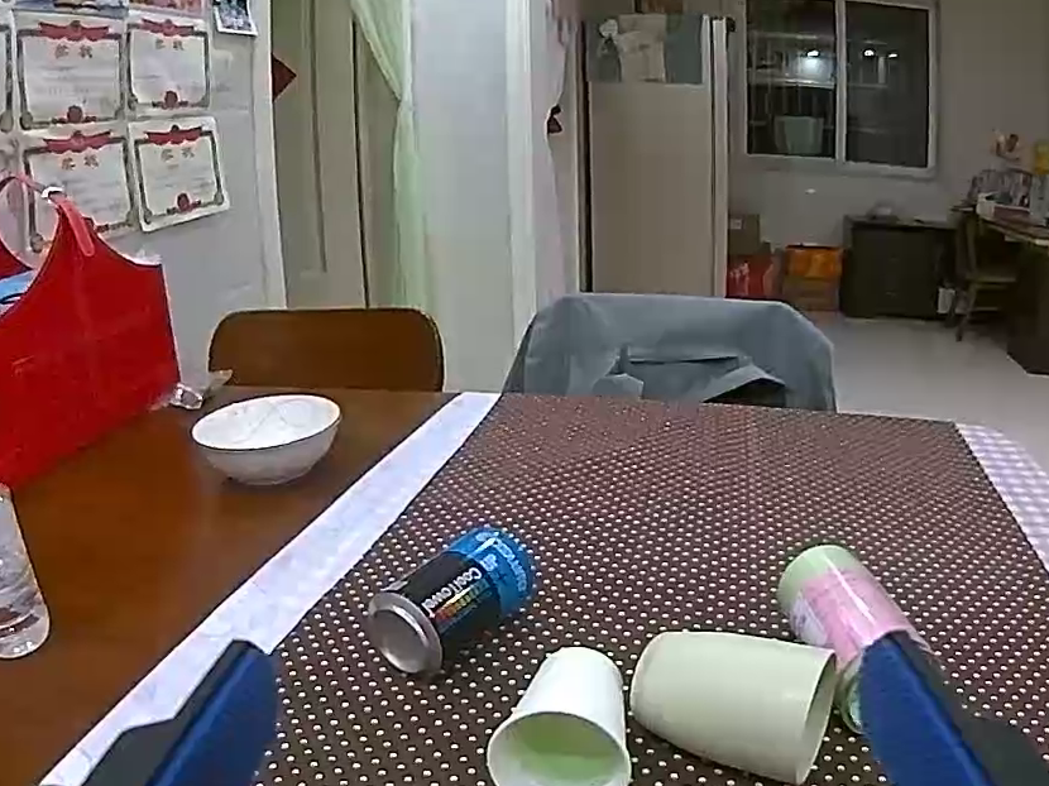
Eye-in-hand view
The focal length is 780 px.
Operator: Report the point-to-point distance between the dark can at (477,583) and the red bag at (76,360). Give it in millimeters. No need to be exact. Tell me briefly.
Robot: Approximately 713 mm.
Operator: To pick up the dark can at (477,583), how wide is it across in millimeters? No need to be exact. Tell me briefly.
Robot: roughly 59 mm
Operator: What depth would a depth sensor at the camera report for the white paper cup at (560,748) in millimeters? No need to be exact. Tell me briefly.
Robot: 400 mm.
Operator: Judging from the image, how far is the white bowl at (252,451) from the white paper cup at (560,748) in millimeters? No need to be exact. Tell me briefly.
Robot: The distance is about 504 mm.
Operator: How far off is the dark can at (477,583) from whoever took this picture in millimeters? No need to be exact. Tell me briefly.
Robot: Looks like 516 mm.
